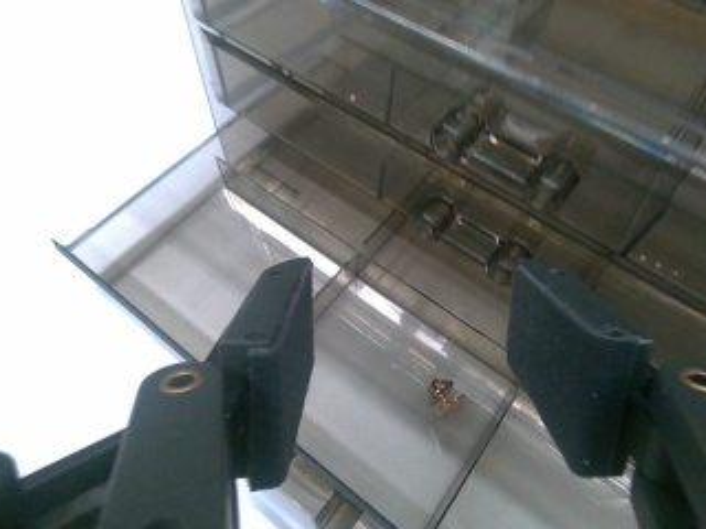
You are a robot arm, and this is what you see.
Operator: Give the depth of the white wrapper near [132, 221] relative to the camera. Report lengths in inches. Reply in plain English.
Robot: I don't see a white wrapper.
Operator: What depth would a depth sensor at the camera report for point [126, 190] (inches)? Reply in plain English.
Robot: The depth is 8.2 inches.
Operator: The small earring and point [144, 444]: which of them is farther from the lens? Reply in plain English.
Robot: The small earring is further.
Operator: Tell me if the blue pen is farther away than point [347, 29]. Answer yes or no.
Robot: The camera can't see the blue pen from here.
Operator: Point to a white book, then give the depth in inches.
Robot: There isn't a white book in this view.
Operator: please estimate depth for point [321, 133]
Report lengths in inches. Reply in plain English.
Robot: 6.3 inches or so.
Operator: Locate the pulled-out drawer and estimate the distance from the camera (inches).
Robot: [226, 254], 7.6 inches
